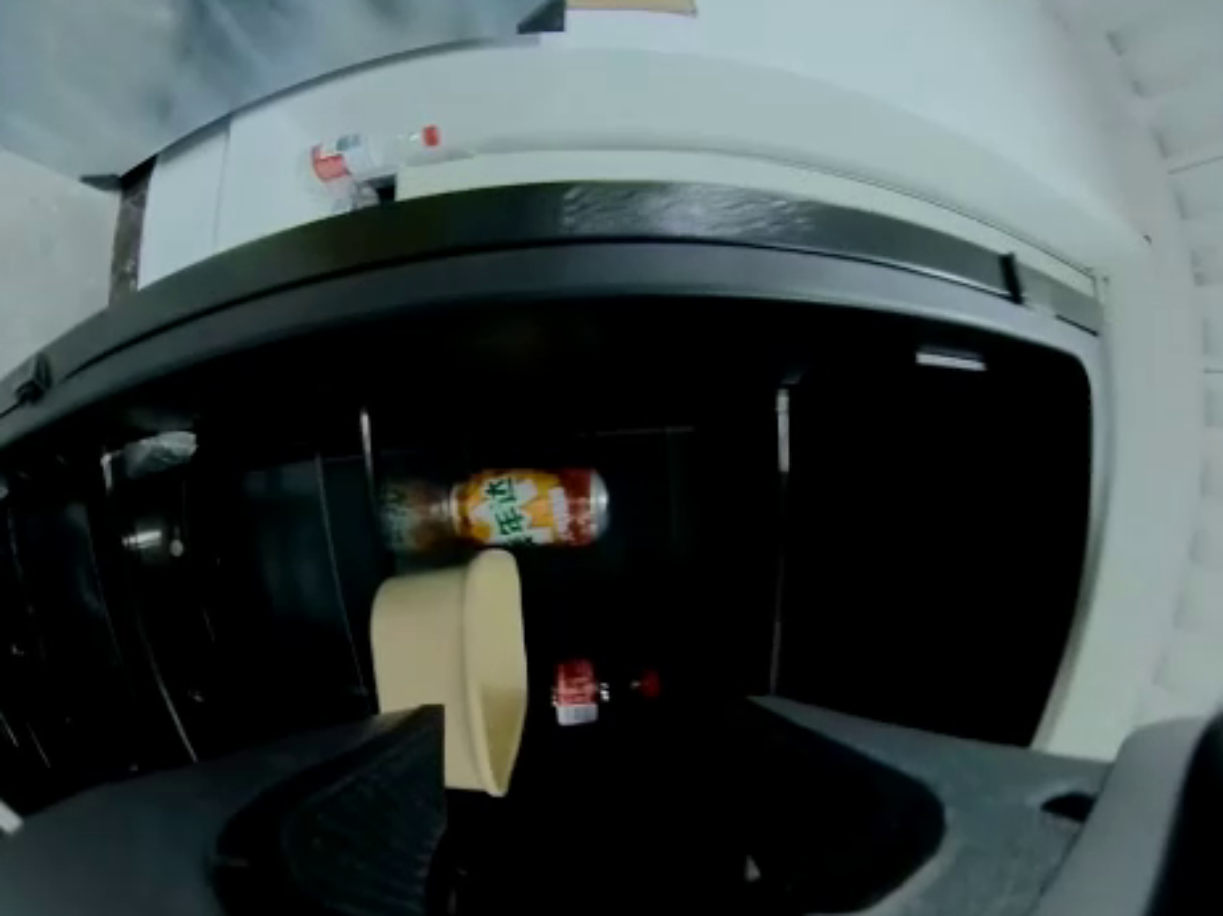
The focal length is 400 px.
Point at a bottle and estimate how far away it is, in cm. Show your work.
Pixel: (504, 506)
Endpoints: (379, 515), (609, 504)
Span in the image = sqrt((609 - 379)^2 + (515 - 504)^2) = 230 px
Real span ≈ 18.5 cm
Distance from the camera = focal length * real span / span in the image = 400 * 18.5 / 230 = 32.2 cm
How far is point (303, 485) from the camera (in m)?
0.368
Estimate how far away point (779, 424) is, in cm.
20.0
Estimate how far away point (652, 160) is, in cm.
57.1
